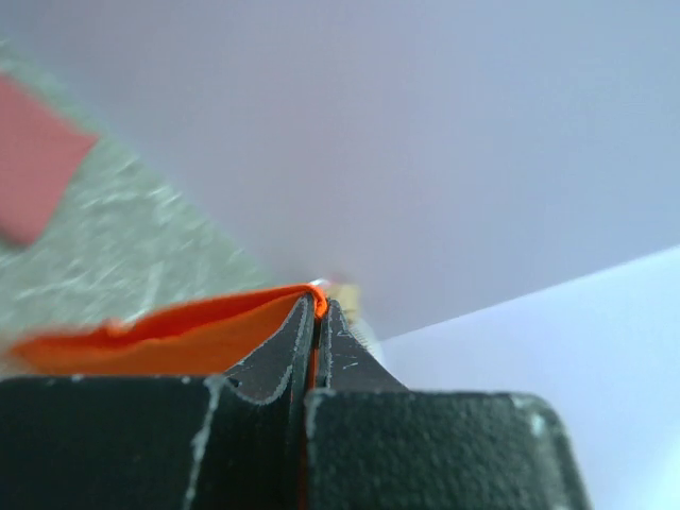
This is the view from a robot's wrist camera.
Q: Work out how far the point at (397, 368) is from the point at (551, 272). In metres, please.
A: 0.458
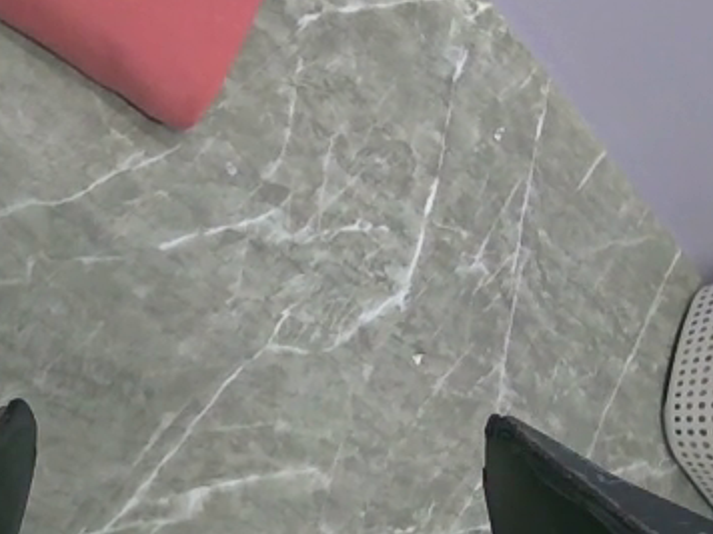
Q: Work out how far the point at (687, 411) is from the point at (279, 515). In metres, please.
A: 0.434
